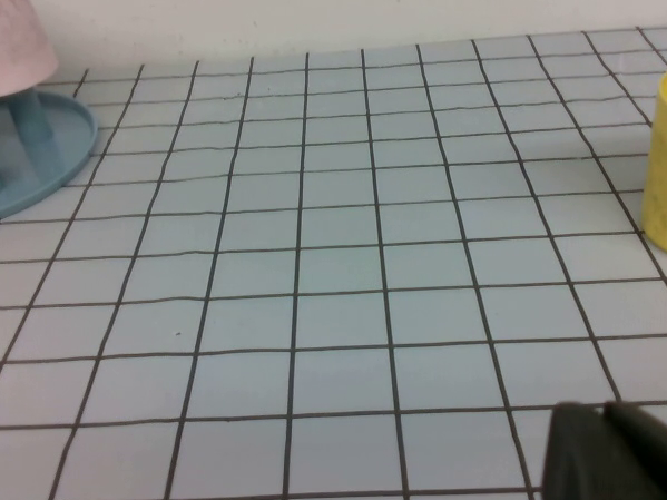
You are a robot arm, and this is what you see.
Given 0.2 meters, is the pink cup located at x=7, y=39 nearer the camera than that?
no
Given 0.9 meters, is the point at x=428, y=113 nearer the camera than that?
yes
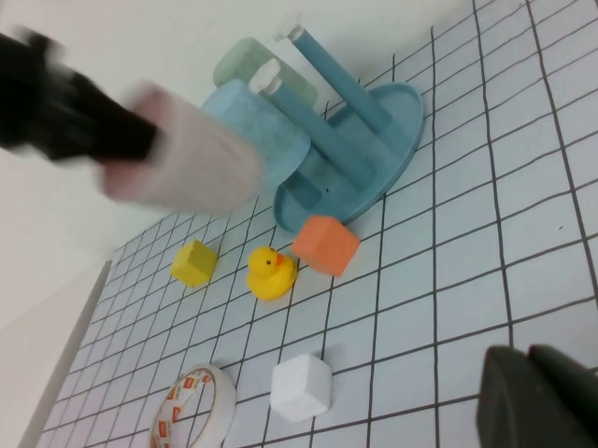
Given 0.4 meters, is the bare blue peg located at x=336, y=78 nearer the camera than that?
no
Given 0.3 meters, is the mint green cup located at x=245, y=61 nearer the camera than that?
no
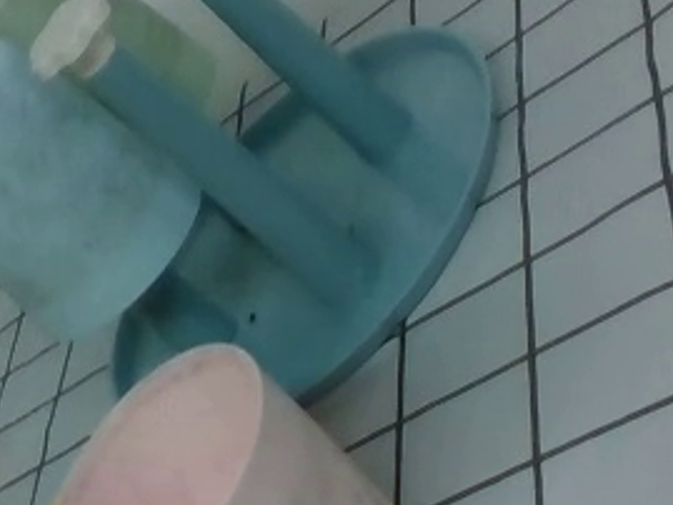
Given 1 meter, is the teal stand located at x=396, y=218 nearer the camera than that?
yes
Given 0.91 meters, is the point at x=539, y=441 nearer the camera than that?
yes
